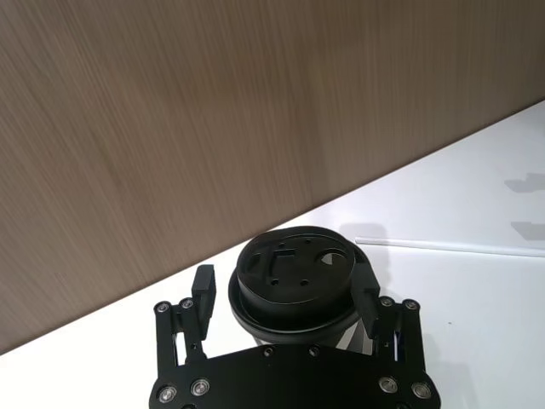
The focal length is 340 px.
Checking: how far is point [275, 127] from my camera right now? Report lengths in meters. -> Approximately 0.39 m.
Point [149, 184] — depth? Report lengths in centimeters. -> About 35 cm from the camera.
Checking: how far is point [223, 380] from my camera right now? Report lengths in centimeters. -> Estimated at 12 cm.
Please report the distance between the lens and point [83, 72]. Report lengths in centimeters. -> Around 29 cm.
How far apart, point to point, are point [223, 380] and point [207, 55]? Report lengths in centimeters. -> 30 cm
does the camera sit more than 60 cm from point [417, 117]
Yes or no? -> no
